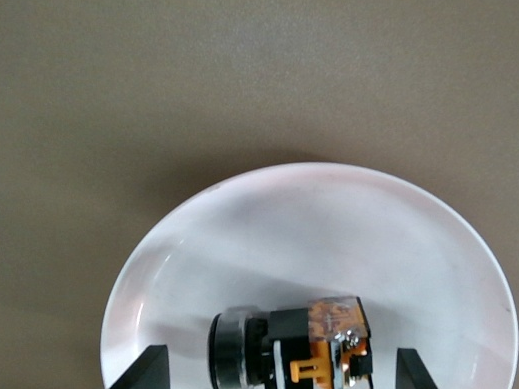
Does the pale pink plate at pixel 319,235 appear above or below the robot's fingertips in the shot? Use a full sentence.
In the shot, the pale pink plate at pixel 319,235 is above the robot's fingertips.
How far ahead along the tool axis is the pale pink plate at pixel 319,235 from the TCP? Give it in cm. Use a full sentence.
Ignoring sideways offset, the pale pink plate at pixel 319,235 is ahead of the fingertips along the gripper's axis by 1.3 cm.
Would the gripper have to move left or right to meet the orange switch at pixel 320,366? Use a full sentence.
For alignment with the orange switch at pixel 320,366, the direction of travel is right.
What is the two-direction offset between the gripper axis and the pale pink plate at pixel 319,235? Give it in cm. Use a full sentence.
In the end effector's frame, pointing the fingers straight at the pale pink plate at pixel 319,235 calls for a shift of 1.4 cm right and 5.0 cm up.
